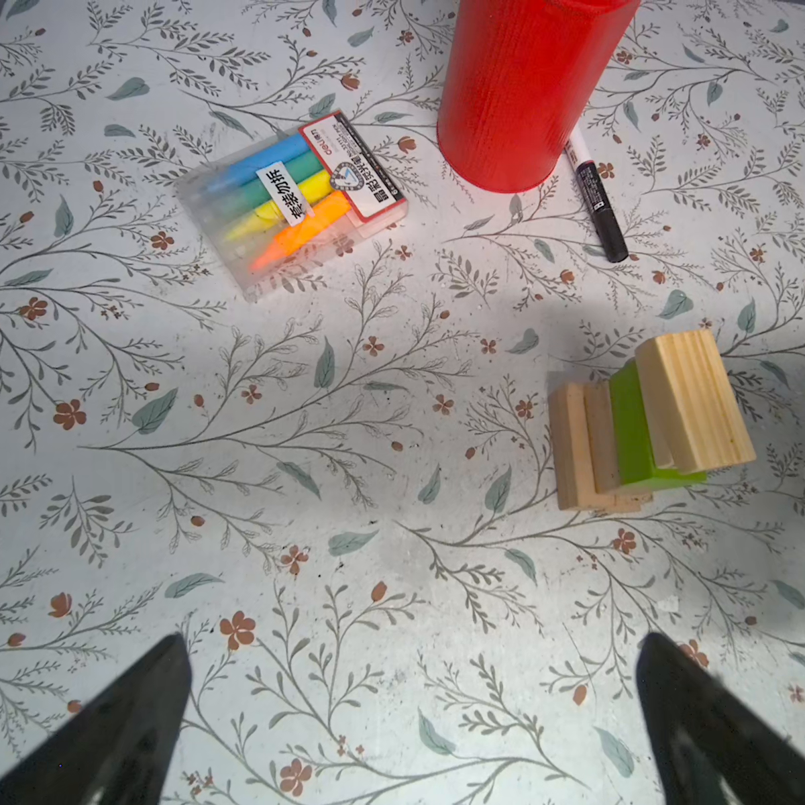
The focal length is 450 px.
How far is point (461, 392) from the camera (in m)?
0.318
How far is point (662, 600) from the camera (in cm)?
29.3
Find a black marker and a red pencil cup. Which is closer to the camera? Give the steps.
Black marker: pixel (579, 155), depth ≈ 37.5 cm
Red pencil cup: pixel (530, 48), depth ≈ 27.2 cm
Compare the depths: 27.2 < 37.5
Closer: red pencil cup
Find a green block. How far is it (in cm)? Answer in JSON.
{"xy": [642, 476], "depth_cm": 23.2}
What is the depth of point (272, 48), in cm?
38.7
